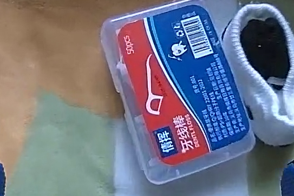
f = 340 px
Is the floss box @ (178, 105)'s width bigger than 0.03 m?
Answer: yep
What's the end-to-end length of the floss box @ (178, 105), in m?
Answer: 0.08
